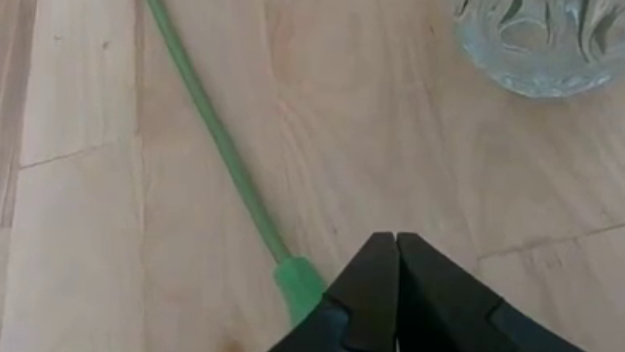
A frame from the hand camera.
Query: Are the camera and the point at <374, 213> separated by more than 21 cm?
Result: No
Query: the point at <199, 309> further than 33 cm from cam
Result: No
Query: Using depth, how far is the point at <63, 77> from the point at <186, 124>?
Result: The distance of the point at <63, 77> from the point at <186, 124> is about 5.9 cm.
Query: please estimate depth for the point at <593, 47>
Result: The camera sees the point at <593, 47> at a depth of 10.8 cm.
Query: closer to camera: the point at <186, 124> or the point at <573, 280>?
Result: Of the point at <573, 280> and the point at <186, 124>, the one nearer the lens is the point at <573, 280>.
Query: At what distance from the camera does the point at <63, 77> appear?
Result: Along the camera's viewing axis, the point at <63, 77> is 19.4 cm out.
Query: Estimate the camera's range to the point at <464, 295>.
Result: The camera is separated from the point at <464, 295> by 7.4 cm.
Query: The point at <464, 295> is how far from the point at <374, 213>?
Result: The estimated distance from the point at <464, 295> to the point at <374, 213> is 6.8 cm.
